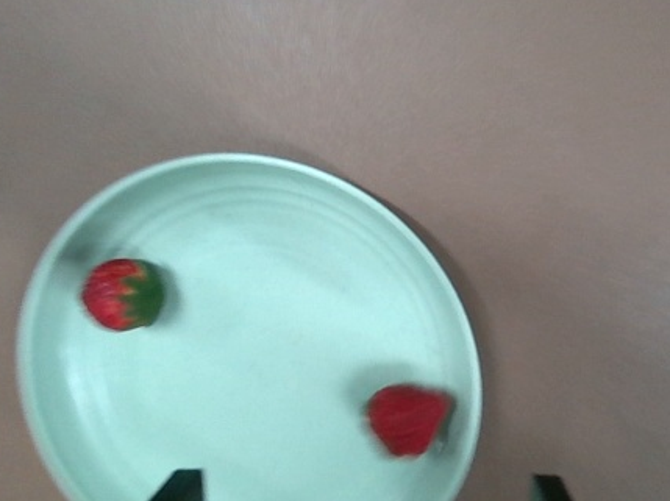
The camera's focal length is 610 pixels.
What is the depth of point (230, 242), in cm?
26.5
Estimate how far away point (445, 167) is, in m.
0.256
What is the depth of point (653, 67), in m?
0.241
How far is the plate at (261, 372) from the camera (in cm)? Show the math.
True size ≈ 20.1 cm
Opposite edges: (45, 253), (456, 493)
Size in pixels = √((456 - 45)² + (493 - 253)²) = 476 px
Depth = focal length × true size / size in pixels = 610 × 20.1 / 476 = 25.8 cm
